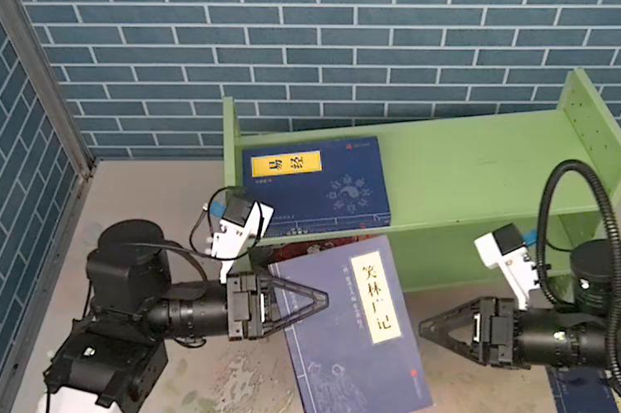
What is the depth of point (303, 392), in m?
0.621
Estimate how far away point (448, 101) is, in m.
1.176
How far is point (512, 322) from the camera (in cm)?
57.6
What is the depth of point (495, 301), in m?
0.602
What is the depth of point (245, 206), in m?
0.626
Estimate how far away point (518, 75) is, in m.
1.126
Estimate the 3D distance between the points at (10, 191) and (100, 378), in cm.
65.6
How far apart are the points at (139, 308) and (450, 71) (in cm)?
76.3
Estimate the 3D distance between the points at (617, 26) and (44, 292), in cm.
112.5
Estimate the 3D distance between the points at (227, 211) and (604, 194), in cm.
35.9
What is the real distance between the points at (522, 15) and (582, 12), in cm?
10.2
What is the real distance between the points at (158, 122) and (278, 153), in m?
0.493
